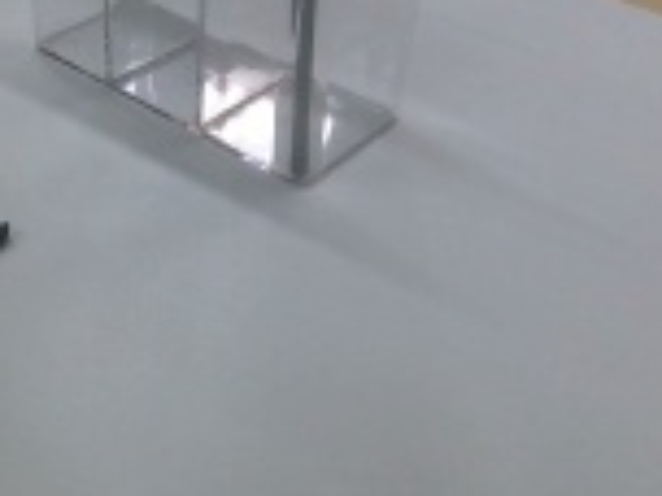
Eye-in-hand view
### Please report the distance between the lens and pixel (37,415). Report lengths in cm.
21.5

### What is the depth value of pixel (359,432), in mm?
223

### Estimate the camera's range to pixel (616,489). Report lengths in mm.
220

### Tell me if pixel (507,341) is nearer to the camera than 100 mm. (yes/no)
no

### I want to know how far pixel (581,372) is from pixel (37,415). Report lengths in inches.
5.2

